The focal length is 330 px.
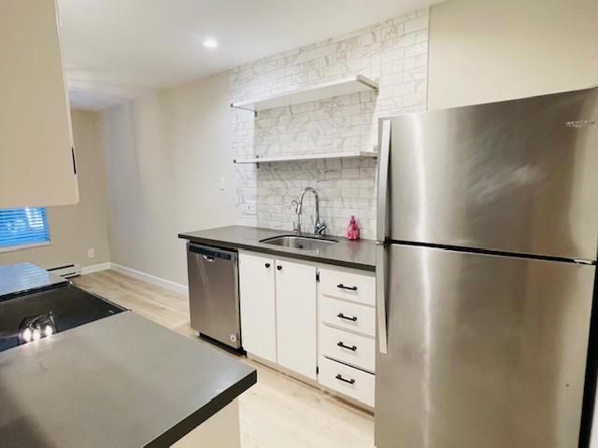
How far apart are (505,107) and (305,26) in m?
1.60

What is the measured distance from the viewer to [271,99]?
2547 millimetres

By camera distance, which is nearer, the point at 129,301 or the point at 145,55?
the point at 145,55

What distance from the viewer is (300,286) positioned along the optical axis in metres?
2.16

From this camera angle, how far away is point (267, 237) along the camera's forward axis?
8.77 feet

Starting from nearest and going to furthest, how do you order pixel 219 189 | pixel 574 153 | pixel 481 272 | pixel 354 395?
pixel 574 153 < pixel 481 272 < pixel 354 395 < pixel 219 189

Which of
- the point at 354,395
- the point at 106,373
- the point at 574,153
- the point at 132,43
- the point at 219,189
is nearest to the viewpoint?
the point at 106,373

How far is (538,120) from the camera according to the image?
1.17 meters

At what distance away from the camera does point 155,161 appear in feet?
13.8

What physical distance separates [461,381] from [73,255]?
17.7ft

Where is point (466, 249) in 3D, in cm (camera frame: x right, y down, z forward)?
(70, 11, 137)

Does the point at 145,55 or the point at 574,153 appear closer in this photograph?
the point at 574,153

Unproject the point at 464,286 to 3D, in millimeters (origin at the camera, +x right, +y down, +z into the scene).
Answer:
(702, 263, 1382)

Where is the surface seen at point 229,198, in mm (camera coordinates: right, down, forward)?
(-727, -268, 3410)

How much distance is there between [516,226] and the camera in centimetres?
125

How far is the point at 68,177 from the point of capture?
0.67 m

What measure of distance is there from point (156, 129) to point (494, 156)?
12.9 feet

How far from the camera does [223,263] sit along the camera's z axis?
2596 mm

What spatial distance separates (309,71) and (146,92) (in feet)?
8.14

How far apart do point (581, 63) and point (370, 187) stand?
4.23ft

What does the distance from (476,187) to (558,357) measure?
703 millimetres

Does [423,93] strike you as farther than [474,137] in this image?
Yes

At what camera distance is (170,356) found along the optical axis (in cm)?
87
